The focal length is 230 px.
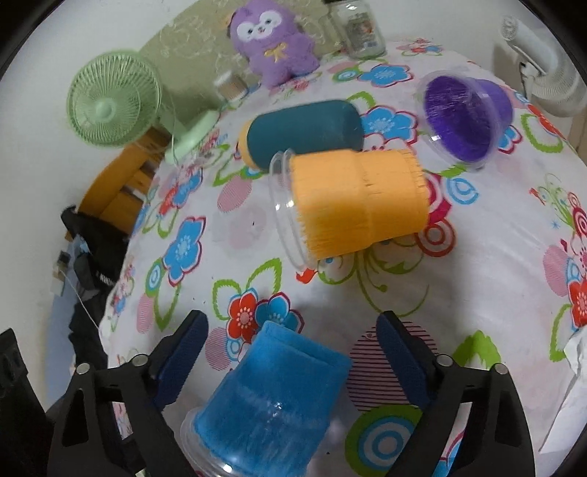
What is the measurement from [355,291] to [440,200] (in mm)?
91

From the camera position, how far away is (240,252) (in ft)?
0.671

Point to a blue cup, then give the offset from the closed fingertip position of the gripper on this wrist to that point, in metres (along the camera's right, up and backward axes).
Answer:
(271,400), offset (-0.010, -0.027, 0.048)

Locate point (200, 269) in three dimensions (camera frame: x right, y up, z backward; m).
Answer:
(-0.096, -0.019, -0.224)

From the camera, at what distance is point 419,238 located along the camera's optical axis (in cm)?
13.3

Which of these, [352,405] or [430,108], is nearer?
[352,405]

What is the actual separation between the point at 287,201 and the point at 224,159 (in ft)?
0.815

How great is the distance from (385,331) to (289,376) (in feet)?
0.162

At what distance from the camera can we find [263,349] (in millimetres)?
95

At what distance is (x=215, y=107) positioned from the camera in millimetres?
478

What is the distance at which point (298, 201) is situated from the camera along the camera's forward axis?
4.20 inches

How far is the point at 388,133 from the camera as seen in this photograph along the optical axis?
0.183 metres

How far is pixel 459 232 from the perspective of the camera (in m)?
0.119

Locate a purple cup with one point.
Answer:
(465, 117)

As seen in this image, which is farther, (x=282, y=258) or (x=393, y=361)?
(x=282, y=258)

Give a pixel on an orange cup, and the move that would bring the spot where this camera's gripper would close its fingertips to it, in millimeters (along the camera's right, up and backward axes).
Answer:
(352,201), offset (28, 61, 24)

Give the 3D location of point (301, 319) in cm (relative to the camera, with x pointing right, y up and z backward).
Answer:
(0.6, -4.7, -15.1)

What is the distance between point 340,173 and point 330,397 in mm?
107

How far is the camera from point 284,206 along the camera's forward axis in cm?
10.8

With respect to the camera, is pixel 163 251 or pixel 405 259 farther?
pixel 163 251
